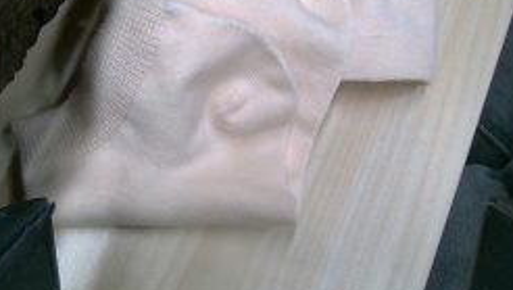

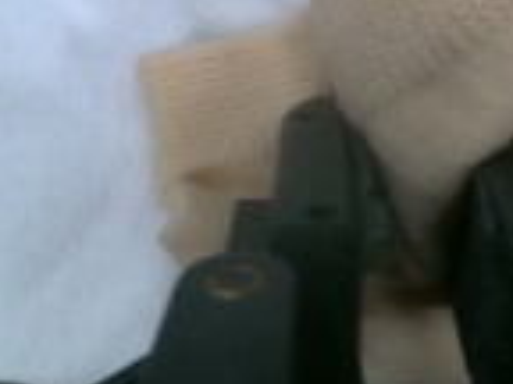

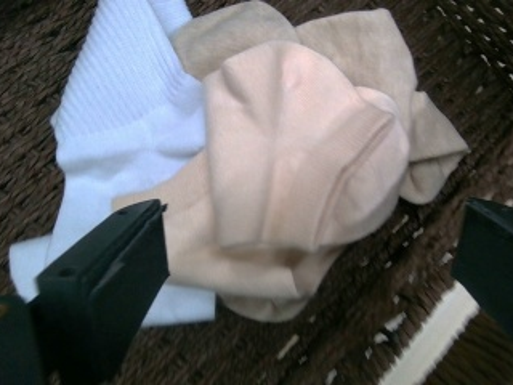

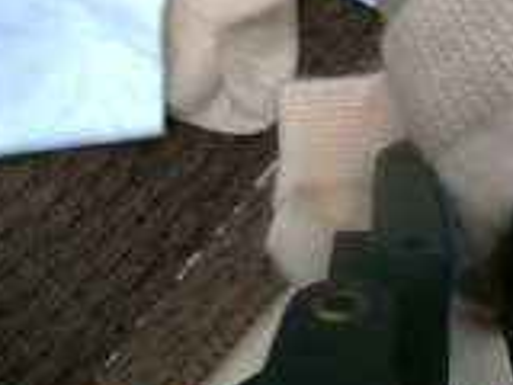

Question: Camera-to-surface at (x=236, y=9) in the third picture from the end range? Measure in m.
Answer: 0.110

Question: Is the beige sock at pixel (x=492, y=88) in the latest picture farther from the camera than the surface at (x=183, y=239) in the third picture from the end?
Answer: Nope.

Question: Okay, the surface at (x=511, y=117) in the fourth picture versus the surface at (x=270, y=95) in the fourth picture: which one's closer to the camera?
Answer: surface at (x=511, y=117) in the fourth picture

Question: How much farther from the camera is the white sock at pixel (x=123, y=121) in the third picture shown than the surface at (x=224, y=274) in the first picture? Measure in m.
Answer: 0.024

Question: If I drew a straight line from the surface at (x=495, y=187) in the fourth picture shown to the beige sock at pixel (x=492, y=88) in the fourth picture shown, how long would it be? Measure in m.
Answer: 0.013

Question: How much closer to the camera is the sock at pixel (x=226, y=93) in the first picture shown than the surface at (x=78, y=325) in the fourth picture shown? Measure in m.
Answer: 0.178

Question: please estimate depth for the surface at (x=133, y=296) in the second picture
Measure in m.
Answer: 0.121

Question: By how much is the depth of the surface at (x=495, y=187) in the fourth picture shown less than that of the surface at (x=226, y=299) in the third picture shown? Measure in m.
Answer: 0.089

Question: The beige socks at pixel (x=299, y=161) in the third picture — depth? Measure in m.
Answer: 0.161

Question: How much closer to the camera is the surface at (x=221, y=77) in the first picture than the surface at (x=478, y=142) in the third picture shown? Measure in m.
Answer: 0.081

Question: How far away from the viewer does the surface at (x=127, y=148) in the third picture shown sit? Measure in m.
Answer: 0.172

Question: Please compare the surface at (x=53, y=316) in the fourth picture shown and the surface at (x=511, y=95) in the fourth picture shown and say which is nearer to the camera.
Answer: surface at (x=511, y=95) in the fourth picture shown

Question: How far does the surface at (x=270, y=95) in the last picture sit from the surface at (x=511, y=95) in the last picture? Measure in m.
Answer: 0.222

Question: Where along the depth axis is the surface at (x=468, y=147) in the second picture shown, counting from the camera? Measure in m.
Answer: 0.084

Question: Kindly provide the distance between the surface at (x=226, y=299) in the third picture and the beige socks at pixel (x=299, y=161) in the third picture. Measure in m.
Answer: 0.078

